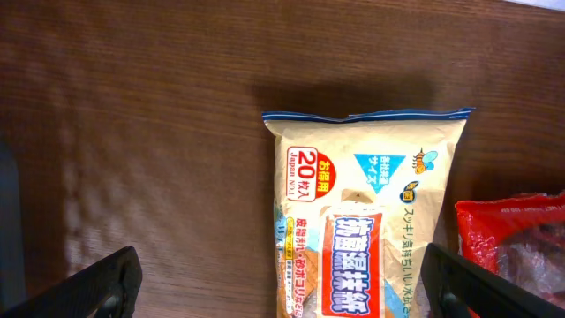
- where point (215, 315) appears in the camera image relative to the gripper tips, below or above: Below
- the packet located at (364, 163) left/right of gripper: Right
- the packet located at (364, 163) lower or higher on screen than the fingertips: Higher
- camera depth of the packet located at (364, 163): 192 mm
